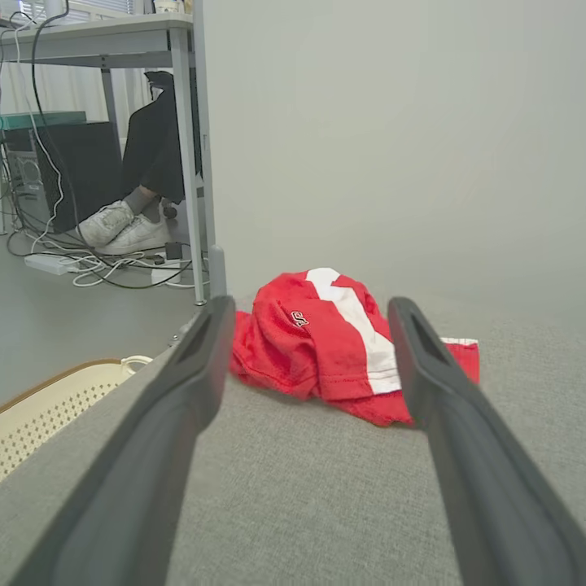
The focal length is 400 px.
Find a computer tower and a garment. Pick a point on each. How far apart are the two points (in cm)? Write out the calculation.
Computer tower: at (83, 147), depth: about 175.2 cm
Garment: at (311, 336), depth: about 31.2 cm
Difference across the image: about 124.6 cm
Depth difference = 175.2 - 31.2 = 144.0 cm
Total distance = sqrt(difference across the image^2 + depth difference^2) = sqrt(124.6^2 + 144.0^2) = 190.4 cm
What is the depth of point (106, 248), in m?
1.508
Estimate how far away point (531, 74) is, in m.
0.625
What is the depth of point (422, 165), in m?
0.743
